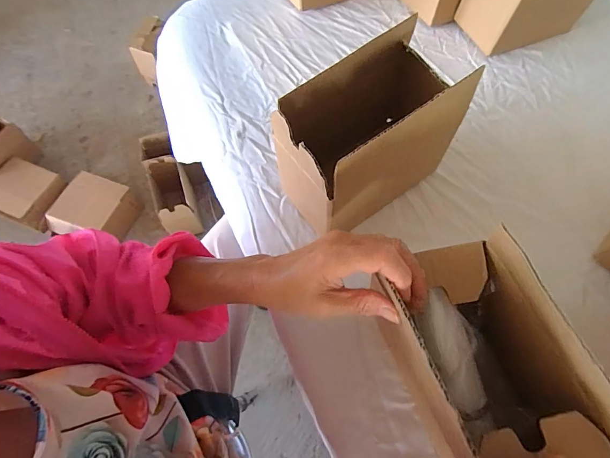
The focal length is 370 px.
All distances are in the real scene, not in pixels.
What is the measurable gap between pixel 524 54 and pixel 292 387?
2.890 ft

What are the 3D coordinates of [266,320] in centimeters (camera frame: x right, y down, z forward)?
(-10.8, 25.4, 102.5)

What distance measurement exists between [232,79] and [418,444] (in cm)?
52.0

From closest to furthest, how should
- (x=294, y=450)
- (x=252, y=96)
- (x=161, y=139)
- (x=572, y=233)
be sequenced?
(x=572, y=233)
(x=252, y=96)
(x=294, y=450)
(x=161, y=139)

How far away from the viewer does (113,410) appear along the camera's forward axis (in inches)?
9.90

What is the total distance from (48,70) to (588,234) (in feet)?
5.745

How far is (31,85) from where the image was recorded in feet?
4.565

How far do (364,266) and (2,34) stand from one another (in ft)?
6.872

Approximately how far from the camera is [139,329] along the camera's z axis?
0.336 m

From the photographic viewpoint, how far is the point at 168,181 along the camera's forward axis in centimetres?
117.9

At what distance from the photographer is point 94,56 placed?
147.2 centimetres

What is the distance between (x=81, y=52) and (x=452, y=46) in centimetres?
150.3

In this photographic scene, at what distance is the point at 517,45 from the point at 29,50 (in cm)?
174.2

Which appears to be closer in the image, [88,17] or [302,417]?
[302,417]

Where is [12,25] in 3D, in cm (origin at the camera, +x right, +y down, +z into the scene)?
(-130.3, -90.6, 164.8)

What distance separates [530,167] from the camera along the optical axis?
0.485m

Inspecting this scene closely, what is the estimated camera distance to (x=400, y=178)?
401 millimetres

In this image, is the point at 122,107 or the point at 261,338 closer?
the point at 261,338

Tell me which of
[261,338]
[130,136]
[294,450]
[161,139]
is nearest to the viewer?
[294,450]

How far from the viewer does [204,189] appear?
4.020 feet

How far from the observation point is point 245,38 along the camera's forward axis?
1.965 ft

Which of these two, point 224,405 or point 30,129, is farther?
point 30,129

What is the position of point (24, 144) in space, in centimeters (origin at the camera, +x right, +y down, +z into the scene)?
(-87.8, -26.3, 115.9)
